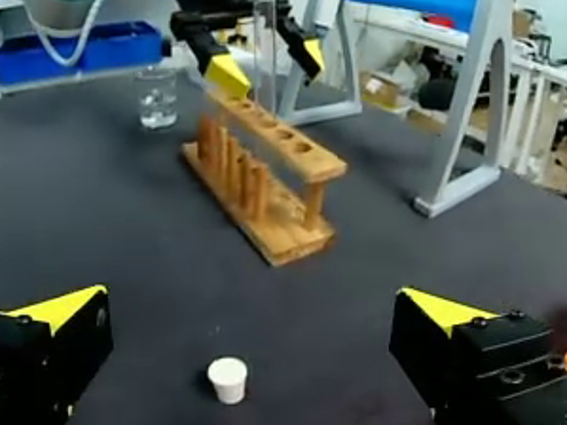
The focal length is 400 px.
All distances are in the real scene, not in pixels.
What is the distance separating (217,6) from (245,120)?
11.9 cm

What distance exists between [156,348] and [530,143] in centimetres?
201.0

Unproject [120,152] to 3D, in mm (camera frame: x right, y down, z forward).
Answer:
(-221, -77, 507)

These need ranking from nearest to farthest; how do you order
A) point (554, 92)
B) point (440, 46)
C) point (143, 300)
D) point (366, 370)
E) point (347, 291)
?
point (366, 370)
point (143, 300)
point (347, 291)
point (440, 46)
point (554, 92)

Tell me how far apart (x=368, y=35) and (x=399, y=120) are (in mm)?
2774

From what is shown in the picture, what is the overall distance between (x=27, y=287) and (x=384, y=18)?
2446 millimetres

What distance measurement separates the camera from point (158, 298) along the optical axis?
0.988 feet

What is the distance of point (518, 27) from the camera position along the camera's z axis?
293.6 centimetres

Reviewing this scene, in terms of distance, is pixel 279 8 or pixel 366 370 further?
pixel 279 8

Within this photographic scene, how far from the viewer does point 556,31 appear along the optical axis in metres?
4.375

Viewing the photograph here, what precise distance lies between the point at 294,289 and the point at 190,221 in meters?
0.134

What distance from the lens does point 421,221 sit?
41.0cm

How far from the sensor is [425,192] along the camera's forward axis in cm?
41.6

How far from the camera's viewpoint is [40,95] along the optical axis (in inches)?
27.43

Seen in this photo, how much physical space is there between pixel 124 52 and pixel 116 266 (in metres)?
1.715

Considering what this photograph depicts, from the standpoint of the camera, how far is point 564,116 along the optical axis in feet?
8.808

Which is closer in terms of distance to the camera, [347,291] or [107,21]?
[347,291]

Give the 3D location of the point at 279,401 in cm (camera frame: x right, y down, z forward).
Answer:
(-0.1, 12.1, 23.5)

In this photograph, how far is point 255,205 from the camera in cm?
39.2

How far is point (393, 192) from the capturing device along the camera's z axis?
45.9 centimetres

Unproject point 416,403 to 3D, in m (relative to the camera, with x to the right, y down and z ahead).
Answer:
(0.087, 0.127, 0.232)

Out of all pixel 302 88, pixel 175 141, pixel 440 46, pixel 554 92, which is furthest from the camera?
pixel 554 92

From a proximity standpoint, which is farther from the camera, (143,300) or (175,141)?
(175,141)
